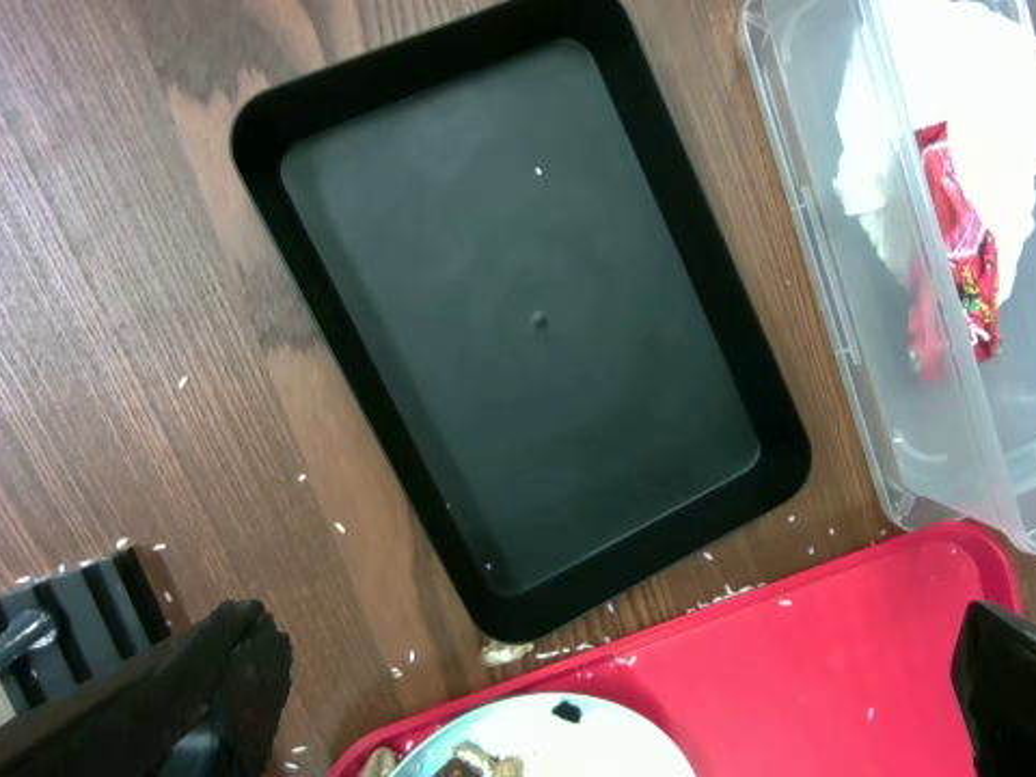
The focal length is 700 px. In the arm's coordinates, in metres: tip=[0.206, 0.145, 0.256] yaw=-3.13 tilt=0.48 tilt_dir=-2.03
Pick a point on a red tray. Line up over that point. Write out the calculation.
Red tray: pixel (788, 680)
Spot straight below the gripper: (497, 437)
Error right in the image ≈ 0.165 m
Error up in the image ≈ -0.143 m
Image right, in the arm's axes = (cos(yaw), sin(yaw)) = (cos(-3.13), sin(-3.13)) = (-1.000, -0.012)
Image up, in the arm's axes = (-sin(yaw), cos(yaw)) = (0.012, -1.000)
Move = error right * image right + error up * image up = 0.165 * (-1.000, -0.012) + (-0.143) * (0.012, -1.000) = (-0.167, 0.141) m
Goal = tip + move = (0.206, 0.145) + (-0.167, 0.141) = (0.039, 0.286) m
Distance to move = sqrt((-0.167)^2 + 0.141^2) = 0.219 m
Lined up before the move (within 0.02 m)? 0.219 >= 0.02, so no
